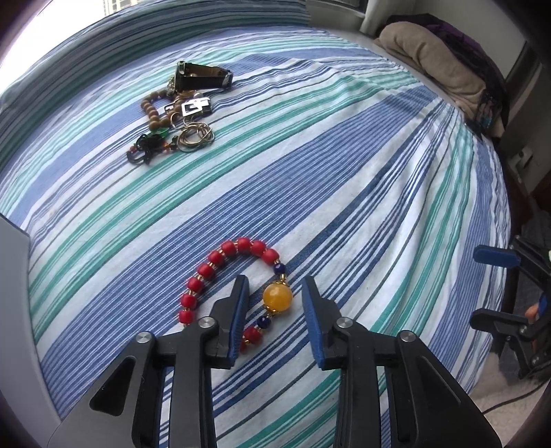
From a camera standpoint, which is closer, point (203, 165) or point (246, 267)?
point (246, 267)

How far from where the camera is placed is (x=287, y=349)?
113mm

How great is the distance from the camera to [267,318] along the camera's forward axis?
0.12 m

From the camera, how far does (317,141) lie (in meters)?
0.19

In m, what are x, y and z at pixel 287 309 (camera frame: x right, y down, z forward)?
(0.009, 0.050, 0.124)

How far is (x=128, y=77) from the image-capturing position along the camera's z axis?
0.732 ft

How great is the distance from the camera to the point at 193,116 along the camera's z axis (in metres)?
0.18

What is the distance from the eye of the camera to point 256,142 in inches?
6.97

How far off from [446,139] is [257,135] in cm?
32.8

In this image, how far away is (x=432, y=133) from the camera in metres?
0.25

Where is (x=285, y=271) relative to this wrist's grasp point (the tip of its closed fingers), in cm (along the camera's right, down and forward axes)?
(0.8, -0.8, 0.2)

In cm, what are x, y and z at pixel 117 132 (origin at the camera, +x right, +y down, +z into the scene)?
(-17.0, -10.4, 16.9)

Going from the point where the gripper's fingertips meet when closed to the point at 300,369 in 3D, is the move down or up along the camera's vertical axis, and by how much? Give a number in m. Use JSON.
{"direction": "down", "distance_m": 0.051}

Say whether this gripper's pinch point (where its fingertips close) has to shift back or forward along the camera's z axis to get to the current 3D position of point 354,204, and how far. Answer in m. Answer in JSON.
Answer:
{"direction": "forward", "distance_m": 0.032}

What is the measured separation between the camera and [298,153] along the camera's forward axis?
0.18 meters

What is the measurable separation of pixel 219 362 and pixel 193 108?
213mm

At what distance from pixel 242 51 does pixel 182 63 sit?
0.17 metres

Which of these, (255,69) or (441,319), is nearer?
(441,319)

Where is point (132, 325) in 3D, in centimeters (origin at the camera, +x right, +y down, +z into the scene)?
(-9.1, 6.2, 10.4)

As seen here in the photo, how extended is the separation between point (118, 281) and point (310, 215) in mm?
146

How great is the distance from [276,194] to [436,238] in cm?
15.9

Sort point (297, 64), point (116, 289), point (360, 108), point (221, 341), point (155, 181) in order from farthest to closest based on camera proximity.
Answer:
point (297, 64)
point (360, 108)
point (155, 181)
point (116, 289)
point (221, 341)

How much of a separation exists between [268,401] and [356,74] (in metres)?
0.46

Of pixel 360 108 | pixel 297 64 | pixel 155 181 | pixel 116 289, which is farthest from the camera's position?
pixel 297 64

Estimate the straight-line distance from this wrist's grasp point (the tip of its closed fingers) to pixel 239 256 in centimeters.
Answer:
2.8

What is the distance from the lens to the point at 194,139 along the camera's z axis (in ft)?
0.55
